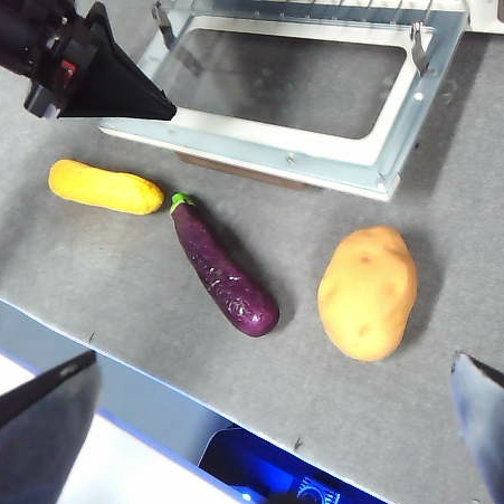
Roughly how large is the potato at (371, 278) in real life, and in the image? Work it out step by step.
Physical span ≈ 8.9 cm
Edge pixels: (346, 353), (389, 227)
Span in the image = sqrt((389 - 346)^2 + (353 - 227)^2) = 133 px
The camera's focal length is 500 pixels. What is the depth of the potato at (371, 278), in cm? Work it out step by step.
Distance = focal length * physical span / span in the image = 500 * 8.9 / 133 = 33.5 cm
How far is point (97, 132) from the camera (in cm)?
53.9
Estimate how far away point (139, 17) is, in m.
0.57
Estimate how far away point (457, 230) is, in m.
0.37
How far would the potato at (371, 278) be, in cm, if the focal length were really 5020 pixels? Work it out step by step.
Distance = focal length * physical span / span in the image = 5020 * 8.9 / 133 = 335.9 cm
